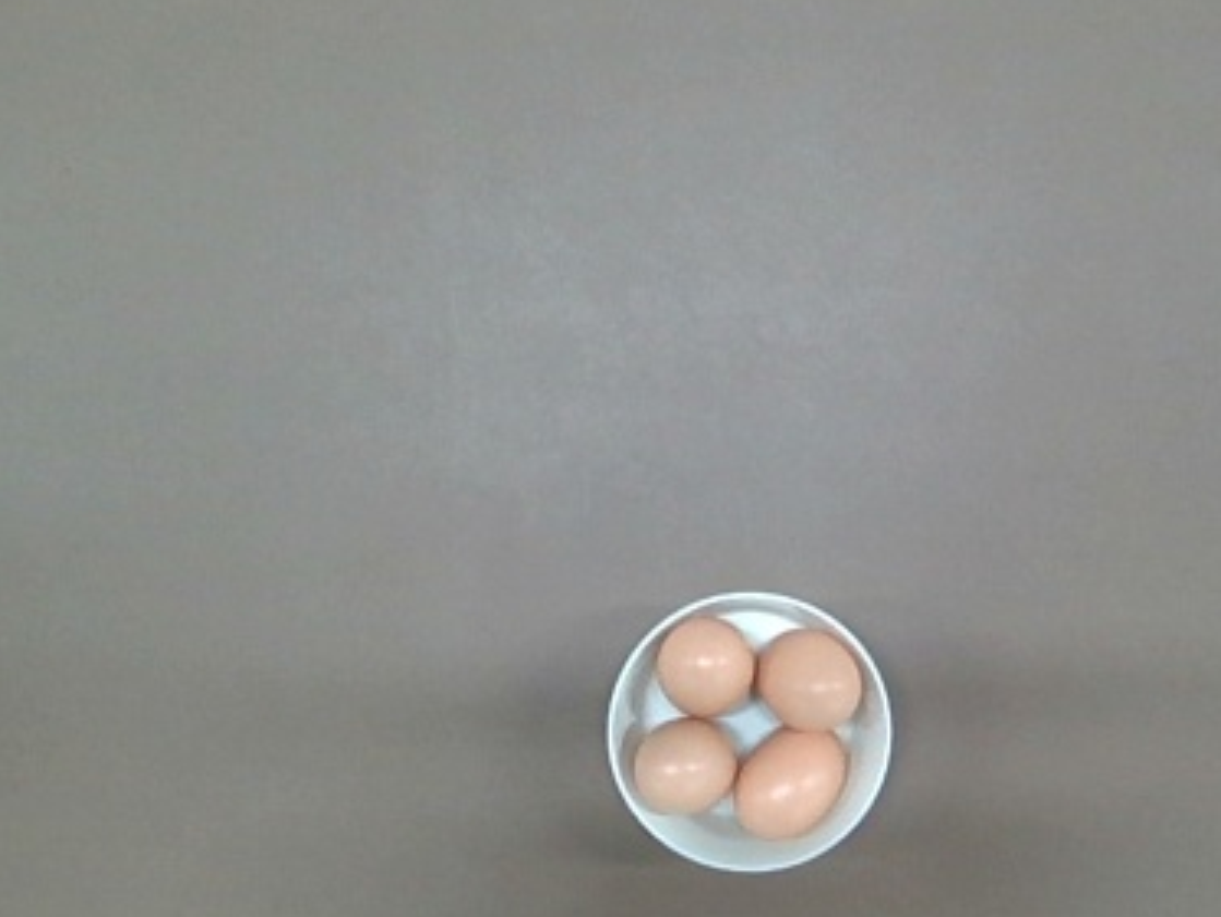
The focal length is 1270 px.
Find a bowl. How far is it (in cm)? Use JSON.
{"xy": [711, 840], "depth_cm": 54.6}
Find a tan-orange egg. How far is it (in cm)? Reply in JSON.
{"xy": [705, 659], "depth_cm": 52.8}
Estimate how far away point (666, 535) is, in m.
0.57
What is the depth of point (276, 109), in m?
0.56
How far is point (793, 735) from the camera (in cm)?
54.1
